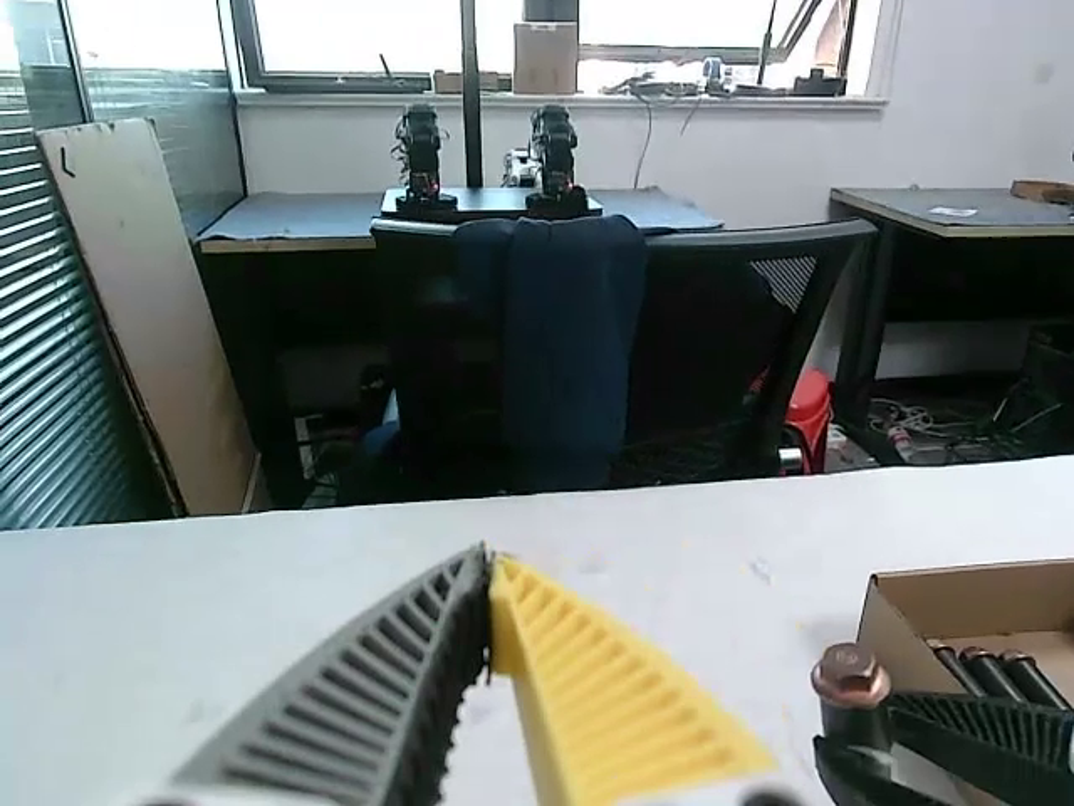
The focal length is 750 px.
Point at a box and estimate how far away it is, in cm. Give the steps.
Location: (546, 46)
Edges: (516, 57), (576, 59)
Apparent size = √((576 − 516)² + (59 − 57)²) = 60 px
Physical size ≈ 16.4 cm
Depth = focal length × physical size / apparent size = 750 × 16.4 / 60 = 205.0 cm
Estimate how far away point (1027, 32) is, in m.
1.99
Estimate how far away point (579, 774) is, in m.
0.08
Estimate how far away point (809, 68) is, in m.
2.20
